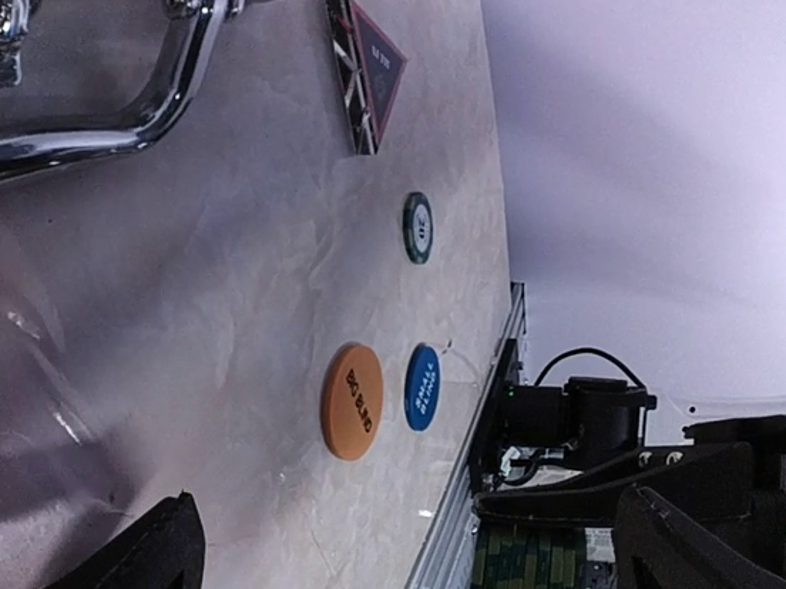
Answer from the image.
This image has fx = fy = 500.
Distance from the claw tips to the orange disc is estimated at 10.6 cm.
